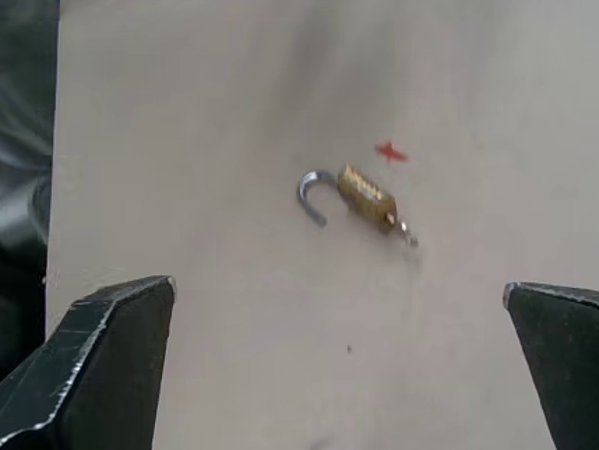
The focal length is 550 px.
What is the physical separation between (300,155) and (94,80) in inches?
5.78

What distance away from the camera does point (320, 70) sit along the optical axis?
0.280 m

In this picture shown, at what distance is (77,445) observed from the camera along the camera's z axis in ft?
0.193

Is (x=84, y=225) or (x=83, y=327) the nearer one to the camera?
(x=83, y=327)

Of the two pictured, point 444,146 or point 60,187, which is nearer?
point 444,146

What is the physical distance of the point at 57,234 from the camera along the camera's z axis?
0.890ft

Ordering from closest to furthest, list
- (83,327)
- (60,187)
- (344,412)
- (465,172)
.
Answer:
(83,327)
(344,412)
(465,172)
(60,187)

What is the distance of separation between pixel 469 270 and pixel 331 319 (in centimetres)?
5.5

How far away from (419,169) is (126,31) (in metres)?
0.207

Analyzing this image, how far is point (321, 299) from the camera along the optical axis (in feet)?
0.700

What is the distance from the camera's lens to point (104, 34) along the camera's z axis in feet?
1.128

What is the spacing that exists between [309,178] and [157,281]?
154mm

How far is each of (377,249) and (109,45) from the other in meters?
0.218

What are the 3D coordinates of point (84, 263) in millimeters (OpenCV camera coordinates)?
(-99, 18, 256)

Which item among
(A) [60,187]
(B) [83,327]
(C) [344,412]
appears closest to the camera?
(B) [83,327]

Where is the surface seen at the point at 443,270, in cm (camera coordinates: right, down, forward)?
(5.4, 1.7, 20.9)

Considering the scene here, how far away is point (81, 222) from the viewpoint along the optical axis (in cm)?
27.0

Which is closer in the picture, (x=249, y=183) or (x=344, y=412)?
(x=344, y=412)

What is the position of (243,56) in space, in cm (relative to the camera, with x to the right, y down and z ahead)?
(-2.9, -8.8, 29.8)

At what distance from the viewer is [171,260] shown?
239mm

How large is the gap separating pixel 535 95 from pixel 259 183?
0.412 ft

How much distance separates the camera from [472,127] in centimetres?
24.1

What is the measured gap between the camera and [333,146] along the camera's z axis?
0.252 m
